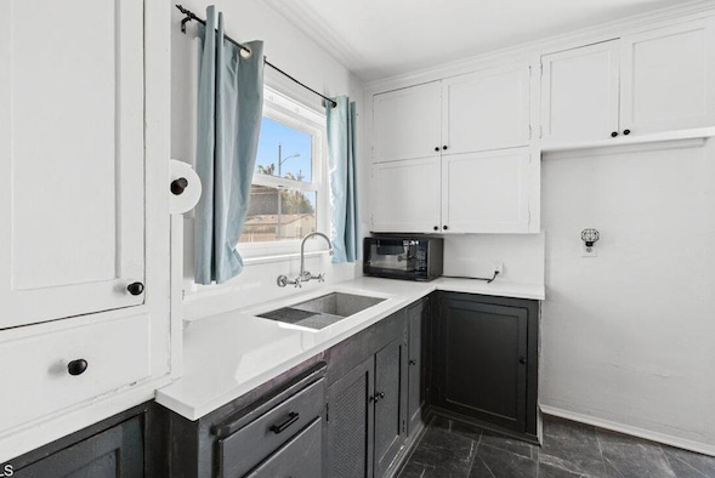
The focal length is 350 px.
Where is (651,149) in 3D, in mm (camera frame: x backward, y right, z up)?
(-2293, 1900, 579)

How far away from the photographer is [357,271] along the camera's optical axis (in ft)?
9.41

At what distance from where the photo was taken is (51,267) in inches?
28.5

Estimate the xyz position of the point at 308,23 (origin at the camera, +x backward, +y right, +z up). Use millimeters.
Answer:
(-2076, -296, 1305)

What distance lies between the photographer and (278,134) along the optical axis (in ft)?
7.09

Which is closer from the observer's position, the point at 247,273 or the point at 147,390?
the point at 147,390

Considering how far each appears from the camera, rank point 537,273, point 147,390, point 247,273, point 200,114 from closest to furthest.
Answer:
point 147,390
point 200,114
point 247,273
point 537,273

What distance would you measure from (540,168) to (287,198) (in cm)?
179

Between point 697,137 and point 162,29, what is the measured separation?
2871mm

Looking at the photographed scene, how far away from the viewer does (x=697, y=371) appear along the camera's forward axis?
2.23 m

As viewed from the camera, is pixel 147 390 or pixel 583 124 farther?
pixel 583 124

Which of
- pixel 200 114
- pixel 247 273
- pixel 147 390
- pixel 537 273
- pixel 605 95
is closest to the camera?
pixel 147 390

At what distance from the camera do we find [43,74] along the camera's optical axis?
699 mm

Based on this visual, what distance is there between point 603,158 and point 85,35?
2.84 meters

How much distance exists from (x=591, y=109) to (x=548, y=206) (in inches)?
27.5

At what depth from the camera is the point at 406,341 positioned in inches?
81.3

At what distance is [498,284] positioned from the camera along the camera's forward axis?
259cm

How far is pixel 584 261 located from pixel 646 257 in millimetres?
341

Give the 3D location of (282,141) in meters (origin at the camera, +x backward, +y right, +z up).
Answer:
(-2.18, -0.48, 0.62)

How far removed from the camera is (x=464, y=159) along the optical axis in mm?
2567

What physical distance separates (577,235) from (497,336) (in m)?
0.96

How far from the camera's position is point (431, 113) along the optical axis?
2.67m

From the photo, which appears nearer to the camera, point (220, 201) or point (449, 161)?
point (220, 201)
